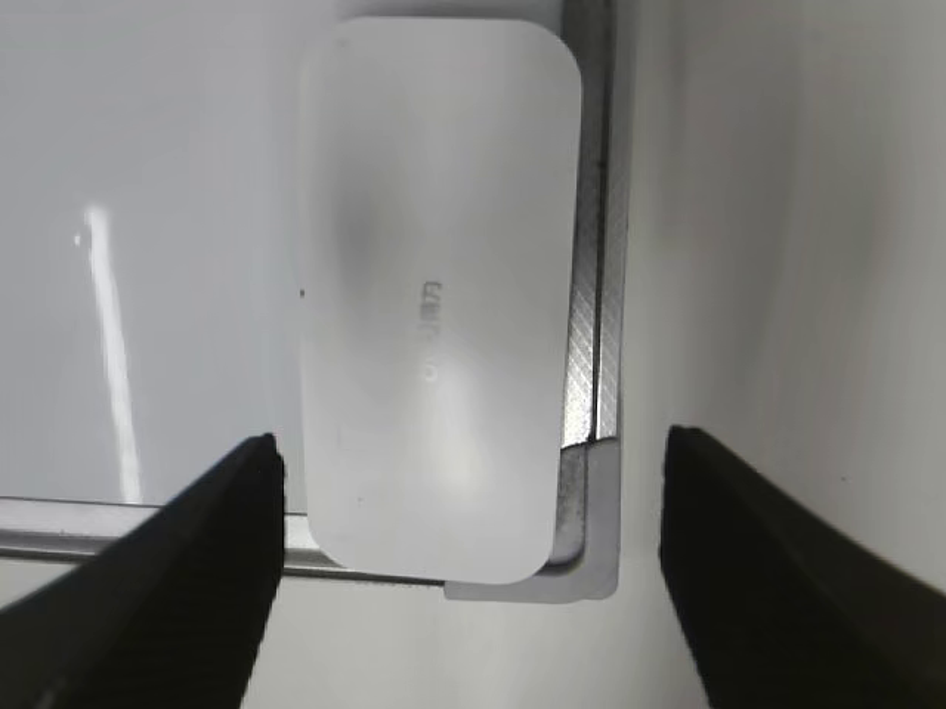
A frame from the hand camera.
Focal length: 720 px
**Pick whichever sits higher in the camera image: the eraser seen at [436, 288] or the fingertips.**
the eraser seen at [436, 288]

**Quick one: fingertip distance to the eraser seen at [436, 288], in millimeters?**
roughly 57 millimeters

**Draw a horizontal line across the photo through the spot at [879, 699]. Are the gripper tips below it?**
no

